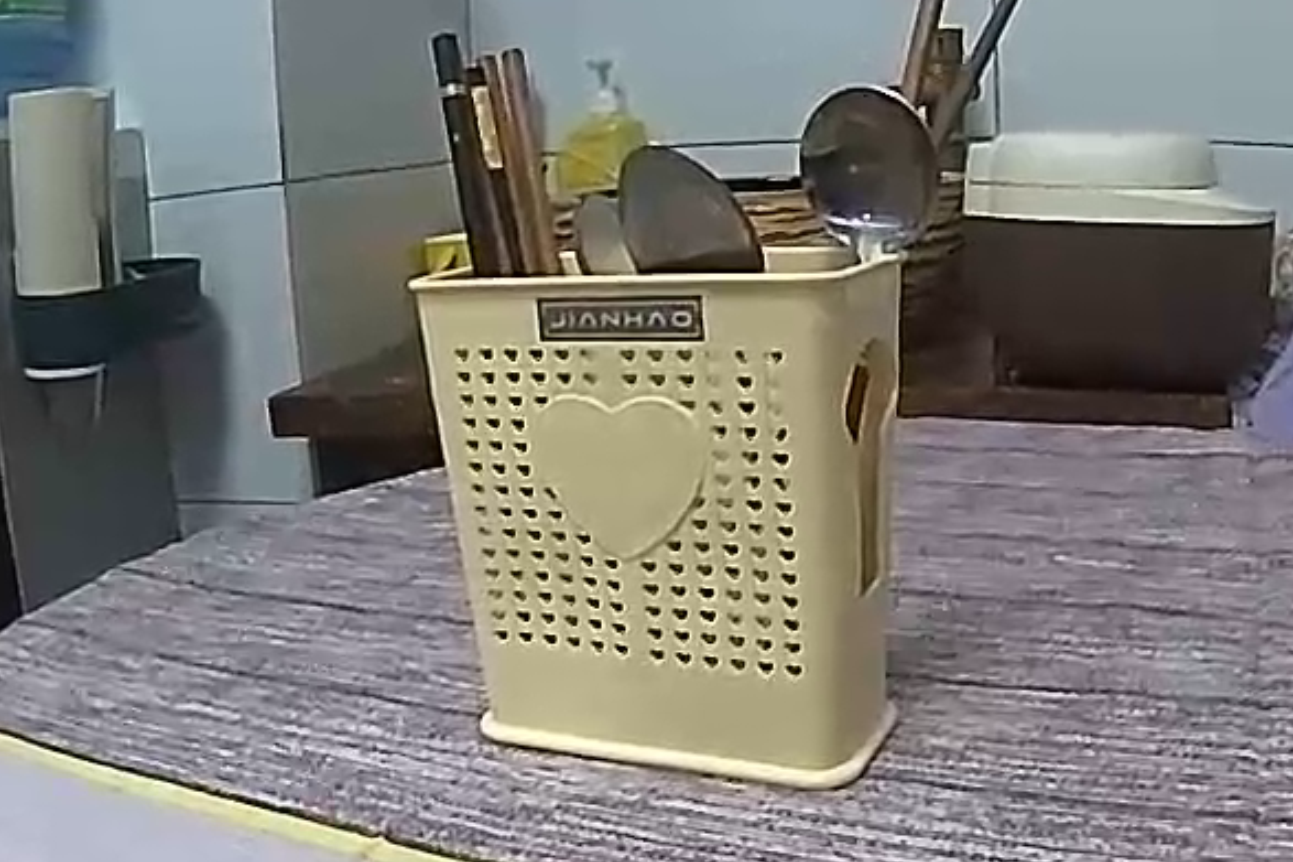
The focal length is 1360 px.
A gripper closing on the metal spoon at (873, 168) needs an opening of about 1.5 inches.
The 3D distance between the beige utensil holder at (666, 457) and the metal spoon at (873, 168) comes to 4.0 inches.
